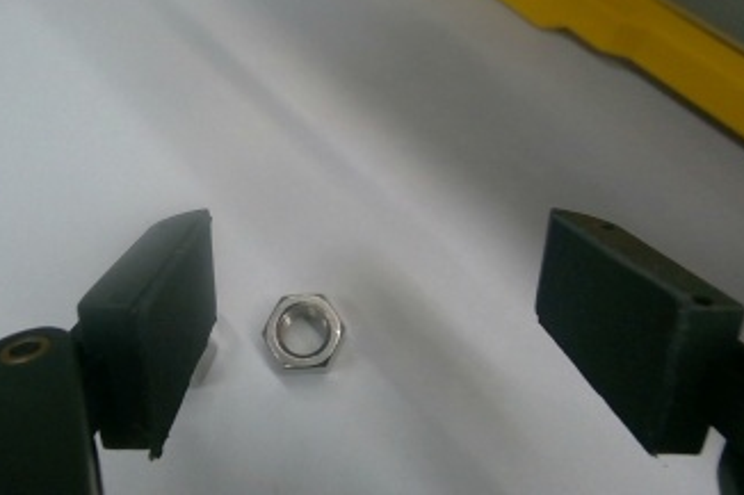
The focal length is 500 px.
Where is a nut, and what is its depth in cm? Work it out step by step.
Pixel: (304, 306)
Opposite edges: (263, 333), (343, 333)
Size in the image = 343 − 263 = 80 px
True size ≈ 2.2 cm
Distance from the camera = focal length × true size / size in the image = 500 × 2.2 / 80 = 13.8 cm
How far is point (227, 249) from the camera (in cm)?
16.1
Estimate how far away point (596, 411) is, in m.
0.138
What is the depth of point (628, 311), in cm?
7.5
